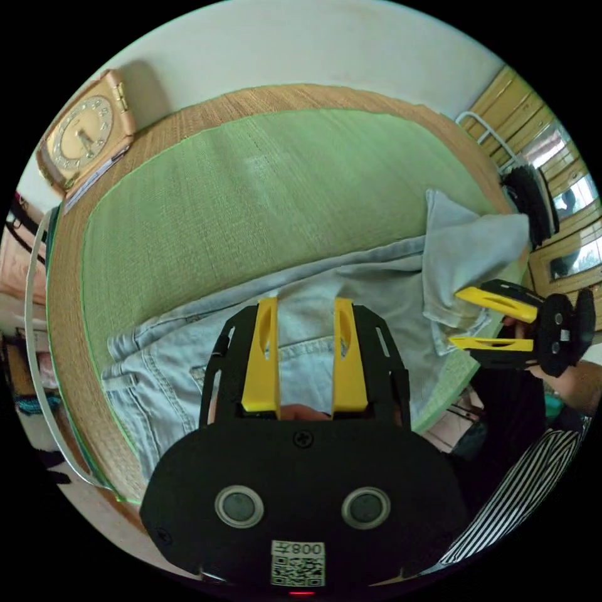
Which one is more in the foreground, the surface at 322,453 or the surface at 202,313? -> Looking at the surface at 322,453 and the surface at 202,313, the camera sits closer to the surface at 322,453.
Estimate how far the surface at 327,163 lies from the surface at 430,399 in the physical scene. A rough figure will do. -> Straight-line distance, the surface at 430,399 to the surface at 327,163: 519 millimetres.
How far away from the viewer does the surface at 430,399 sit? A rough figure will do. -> By my estimate, the surface at 430,399 is 259 millimetres from the camera.
